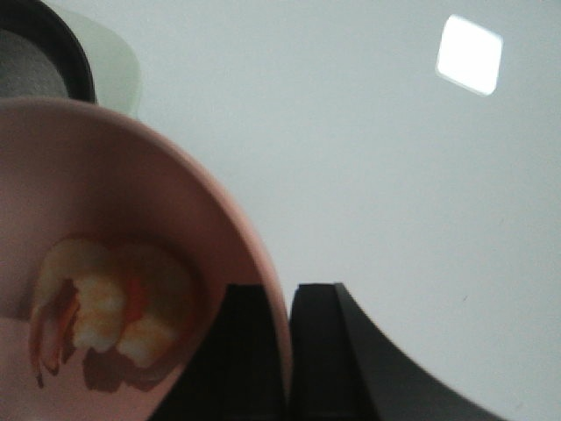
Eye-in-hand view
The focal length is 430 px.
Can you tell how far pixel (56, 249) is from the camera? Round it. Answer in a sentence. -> Pixel (56, 249) sits 6 inches from the camera.
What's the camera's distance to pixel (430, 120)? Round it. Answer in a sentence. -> From the lens, pixel (430, 120) is about 17 inches away.
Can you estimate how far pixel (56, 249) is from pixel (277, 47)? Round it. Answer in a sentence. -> The segment joining pixel (277, 47) and pixel (56, 249) has a length of 12 inches.
